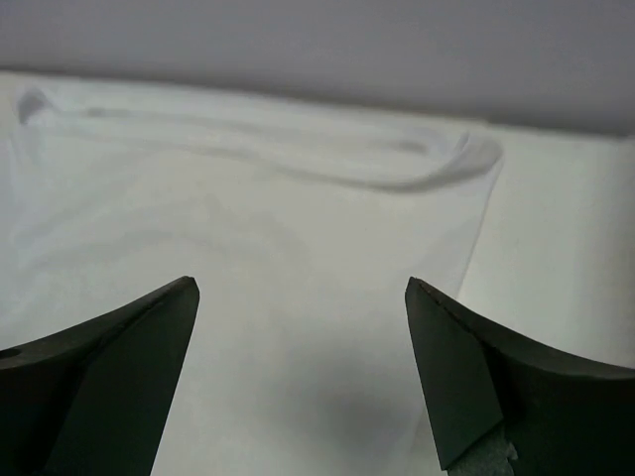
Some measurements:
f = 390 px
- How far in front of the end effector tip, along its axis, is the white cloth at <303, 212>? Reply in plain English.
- Measured along the approach axis, the fingertips are short of the white cloth at <303, 212> by 13.0 centimeters.
